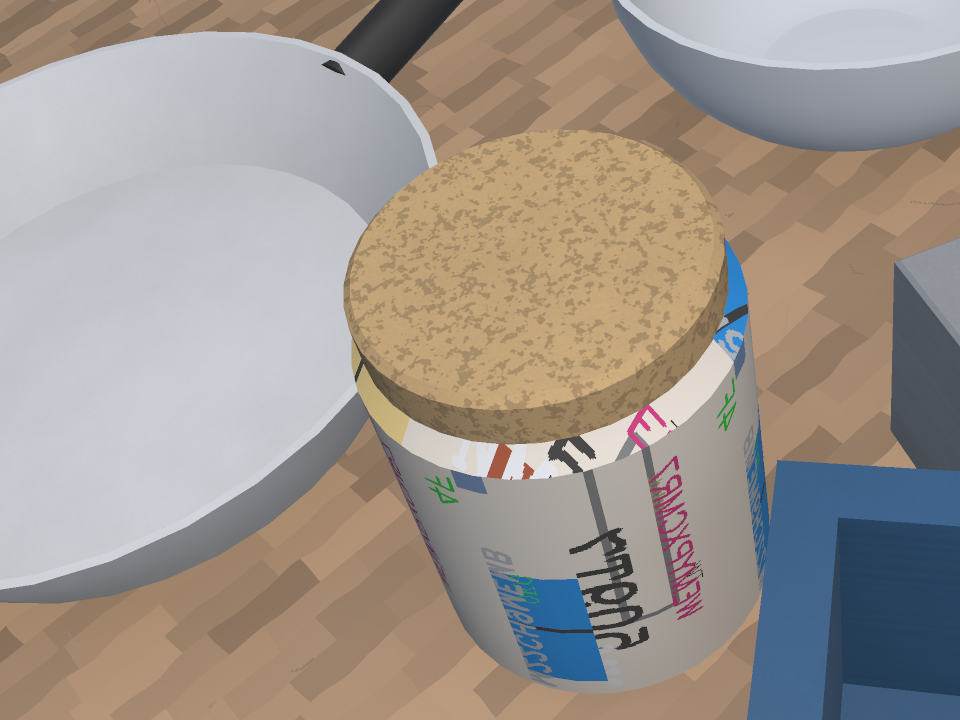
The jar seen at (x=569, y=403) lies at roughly 256 mm from the camera.
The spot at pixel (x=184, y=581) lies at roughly 393 mm from the camera.
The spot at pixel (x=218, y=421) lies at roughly 426 mm from the camera.
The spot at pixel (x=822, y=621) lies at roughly 260 mm from the camera.
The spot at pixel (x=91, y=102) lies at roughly 510 mm from the camera.
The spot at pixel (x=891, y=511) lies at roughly 272 mm from the camera.
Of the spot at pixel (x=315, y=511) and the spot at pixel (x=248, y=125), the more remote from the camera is the spot at pixel (x=248, y=125).
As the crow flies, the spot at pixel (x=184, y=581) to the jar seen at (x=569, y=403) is 181 mm.
